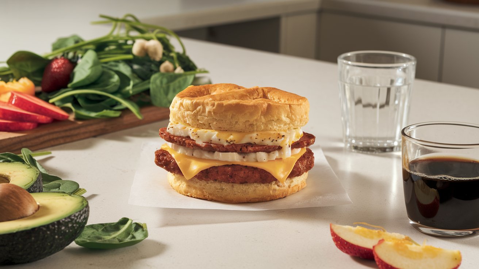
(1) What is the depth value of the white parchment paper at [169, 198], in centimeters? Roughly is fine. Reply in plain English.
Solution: The white parchment paper at [169, 198] sits 61 centimeters from the camera.
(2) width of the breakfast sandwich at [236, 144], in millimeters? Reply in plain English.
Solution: In reality, the breakfast sandwich at [236, 144] is 110 millimeters wide.
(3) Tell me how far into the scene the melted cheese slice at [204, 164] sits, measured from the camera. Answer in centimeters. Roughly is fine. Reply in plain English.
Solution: In this image, the depth of the melted cheese slice at [204, 164] is roughly 60 centimeters.
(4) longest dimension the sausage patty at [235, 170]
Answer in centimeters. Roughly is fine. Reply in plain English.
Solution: Along its longest axis, the sausage patty at [235, 170] measures 11 centimeters.
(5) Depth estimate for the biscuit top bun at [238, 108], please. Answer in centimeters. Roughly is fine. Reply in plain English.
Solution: In camera coordinates, the biscuit top bun at [238, 108] has a depth of 59 centimeters.
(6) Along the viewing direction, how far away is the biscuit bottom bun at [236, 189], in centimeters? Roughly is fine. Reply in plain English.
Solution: The biscuit bottom bun at [236, 189] lies at roughly 60 centimeters from the camera.
